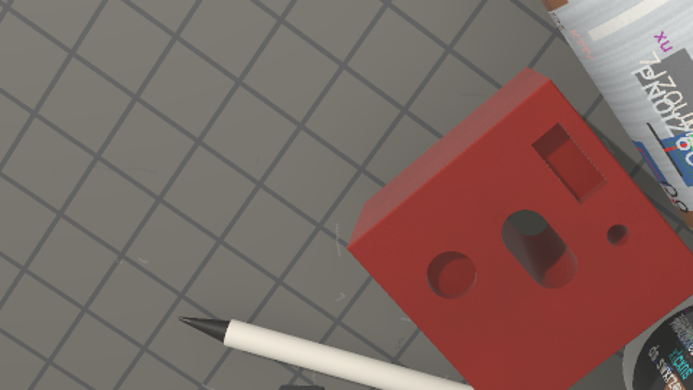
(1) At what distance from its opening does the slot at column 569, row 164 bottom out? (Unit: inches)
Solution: 0.2 inches.
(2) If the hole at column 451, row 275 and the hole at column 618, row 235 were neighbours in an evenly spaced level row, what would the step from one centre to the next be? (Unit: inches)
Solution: 1.9 inches.
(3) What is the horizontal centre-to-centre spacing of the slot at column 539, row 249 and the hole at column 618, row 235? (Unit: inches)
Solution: 0.9 inches.
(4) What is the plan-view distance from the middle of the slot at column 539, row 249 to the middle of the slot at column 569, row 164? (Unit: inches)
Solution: 1.0 inches.
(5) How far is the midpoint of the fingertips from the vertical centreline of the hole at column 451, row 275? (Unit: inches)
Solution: 0.2 inches.
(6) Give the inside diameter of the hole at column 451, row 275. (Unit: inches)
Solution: 0.6 inches.
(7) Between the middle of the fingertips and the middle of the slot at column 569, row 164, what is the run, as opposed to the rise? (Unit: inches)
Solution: 2.0 inches.
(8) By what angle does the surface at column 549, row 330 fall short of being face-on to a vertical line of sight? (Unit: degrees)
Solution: 0 deg.
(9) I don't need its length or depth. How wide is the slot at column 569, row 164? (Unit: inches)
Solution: 0.4 inches.
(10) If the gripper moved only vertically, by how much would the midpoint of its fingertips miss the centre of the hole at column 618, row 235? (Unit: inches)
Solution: 2.1 inches.
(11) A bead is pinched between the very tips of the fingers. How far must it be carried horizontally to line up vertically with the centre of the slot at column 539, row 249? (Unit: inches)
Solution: 1.2 inches.
